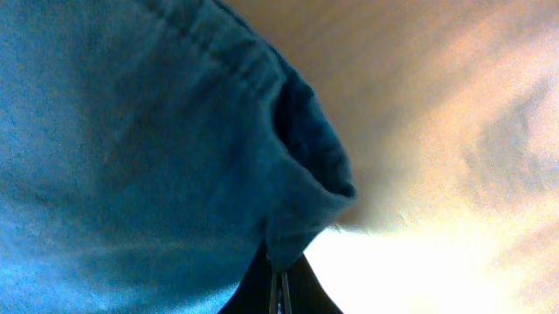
### depth of pixel (412, 30)
A. 3.2 centimetres B. 5.2 centimetres C. 8.4 centimetres
C.

### Camera-to-pixel (330, 212) range?
A. 20.5 centimetres B. 9.4 centimetres
B.

### For this image, determine the depth of pixel (207, 145).
A. 17.2 centimetres B. 62.0 centimetres C. 32.7 centimetres D. 9.1 centimetres
D.

### depth from camera for pixel (18, 44)
A. 12.9 centimetres B. 7.9 centimetres
B.

### Estimate how far pixel (37, 157) lies from pixel (18, 44) in the physical scene.
A. 6.0 centimetres B. 3.3 centimetres
B.

### Depth estimate for pixel (216, 252), please.
A. 9.8 centimetres B. 5.8 centimetres
A.

### how far away is pixel (37, 157) from the camera in this shot
A. 6.3 centimetres B. 8.8 centimetres
B.

